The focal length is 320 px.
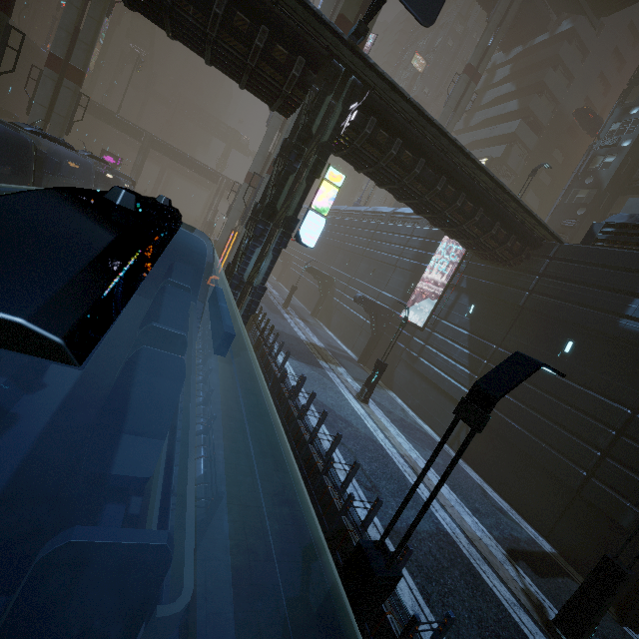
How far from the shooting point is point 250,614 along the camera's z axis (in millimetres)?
5168

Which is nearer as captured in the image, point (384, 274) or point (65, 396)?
point (65, 396)

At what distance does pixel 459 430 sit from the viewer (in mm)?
17172

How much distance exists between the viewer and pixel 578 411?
1301cm

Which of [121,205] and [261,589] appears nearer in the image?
[121,205]

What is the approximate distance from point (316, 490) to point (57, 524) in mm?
7156

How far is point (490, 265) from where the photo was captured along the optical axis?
19266mm

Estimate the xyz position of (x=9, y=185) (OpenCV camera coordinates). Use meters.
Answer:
(-12.21, -5.29, 12.59)

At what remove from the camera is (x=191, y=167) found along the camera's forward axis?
57.8m

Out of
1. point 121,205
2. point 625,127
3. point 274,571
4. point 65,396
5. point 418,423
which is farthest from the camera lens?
point 625,127

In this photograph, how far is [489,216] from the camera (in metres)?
15.5

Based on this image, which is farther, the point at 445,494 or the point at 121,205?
the point at 445,494

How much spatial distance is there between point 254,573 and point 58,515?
16.5 feet

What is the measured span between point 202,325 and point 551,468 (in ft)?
51.5

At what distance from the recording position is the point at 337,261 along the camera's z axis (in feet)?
122

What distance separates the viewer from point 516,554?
10.6 m

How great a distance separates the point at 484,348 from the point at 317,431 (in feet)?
40.4

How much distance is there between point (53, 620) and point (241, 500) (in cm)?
671

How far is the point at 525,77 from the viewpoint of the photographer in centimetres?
3844

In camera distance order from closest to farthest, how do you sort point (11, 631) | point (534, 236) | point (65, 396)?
1. point (11, 631)
2. point (65, 396)
3. point (534, 236)

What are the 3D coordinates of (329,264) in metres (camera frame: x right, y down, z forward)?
(1.27, -6.74, 38.84)

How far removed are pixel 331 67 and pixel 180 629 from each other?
49.5 ft

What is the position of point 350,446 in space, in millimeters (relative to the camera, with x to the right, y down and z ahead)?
(1183, 4787, 12016)
